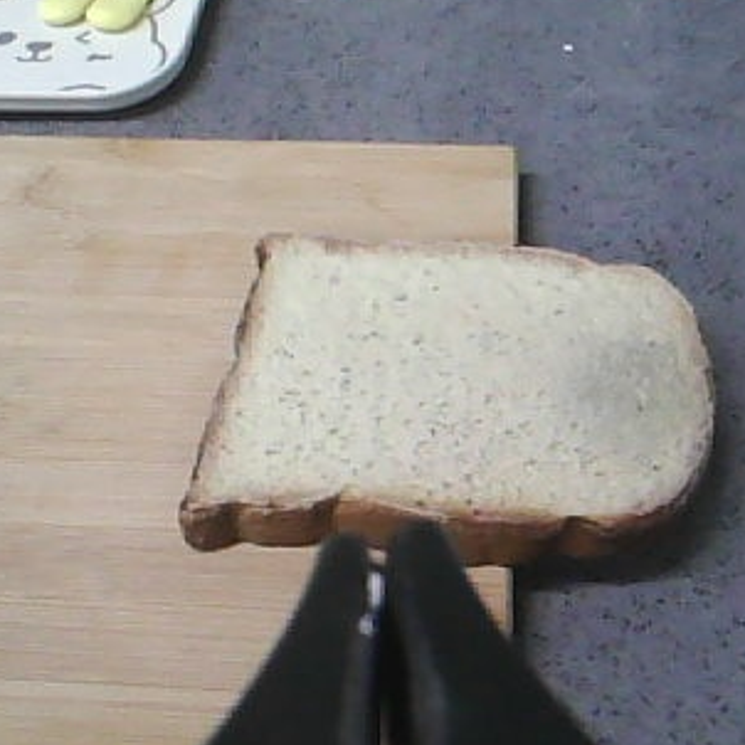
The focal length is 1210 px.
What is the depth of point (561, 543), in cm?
31.6
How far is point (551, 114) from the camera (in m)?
0.488
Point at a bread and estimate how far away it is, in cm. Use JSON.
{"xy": [514, 398], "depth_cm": 33.8}
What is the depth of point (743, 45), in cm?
51.5
